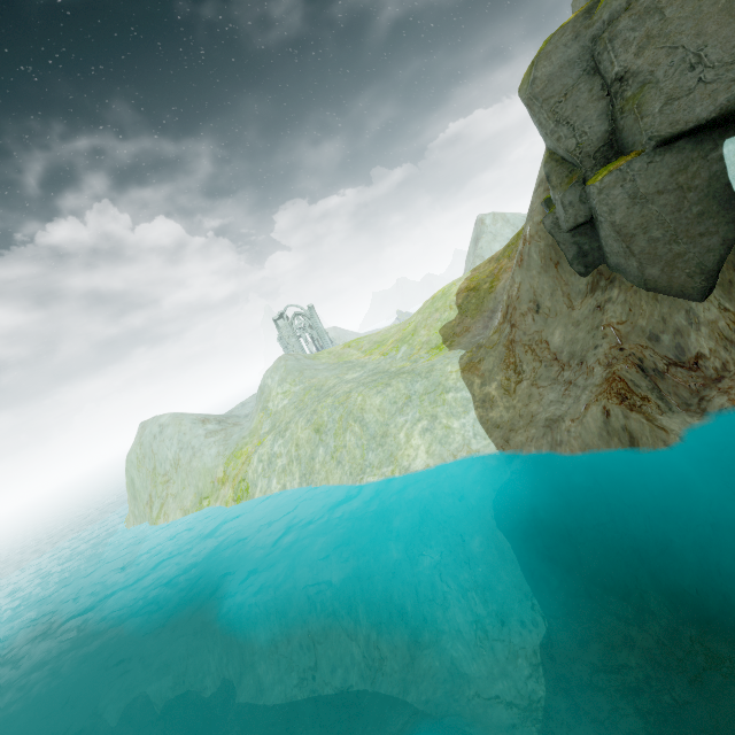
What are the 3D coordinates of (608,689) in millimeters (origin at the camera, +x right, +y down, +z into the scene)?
(6910, 9252, 10555)

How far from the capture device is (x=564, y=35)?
12359mm

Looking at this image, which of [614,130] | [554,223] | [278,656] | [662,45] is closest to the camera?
[662,45]

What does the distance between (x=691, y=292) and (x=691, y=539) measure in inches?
308

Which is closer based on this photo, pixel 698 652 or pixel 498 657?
pixel 698 652

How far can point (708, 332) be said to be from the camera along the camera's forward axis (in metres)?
12.2

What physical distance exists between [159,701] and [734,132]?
36969mm

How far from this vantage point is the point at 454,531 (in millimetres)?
15008

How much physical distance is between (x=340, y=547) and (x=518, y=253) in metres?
17.1

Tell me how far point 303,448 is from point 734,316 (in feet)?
71.0

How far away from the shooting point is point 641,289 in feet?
43.4

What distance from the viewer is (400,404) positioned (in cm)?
2095

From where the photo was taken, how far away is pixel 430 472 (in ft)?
56.2

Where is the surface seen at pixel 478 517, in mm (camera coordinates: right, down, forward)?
(4467, 6041, 14812)

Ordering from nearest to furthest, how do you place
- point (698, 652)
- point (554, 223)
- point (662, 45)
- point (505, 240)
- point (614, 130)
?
point (698, 652) → point (662, 45) → point (614, 130) → point (554, 223) → point (505, 240)

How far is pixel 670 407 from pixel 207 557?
28117 millimetres

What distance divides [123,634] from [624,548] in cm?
3282

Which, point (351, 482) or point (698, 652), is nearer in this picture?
point (698, 652)

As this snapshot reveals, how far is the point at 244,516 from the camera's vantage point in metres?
25.8

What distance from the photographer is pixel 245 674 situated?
61.4ft

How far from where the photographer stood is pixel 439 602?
13.9 m

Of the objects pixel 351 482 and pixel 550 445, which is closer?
pixel 550 445

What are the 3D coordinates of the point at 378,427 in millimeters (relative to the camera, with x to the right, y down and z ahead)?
(624, 3448, 21016)
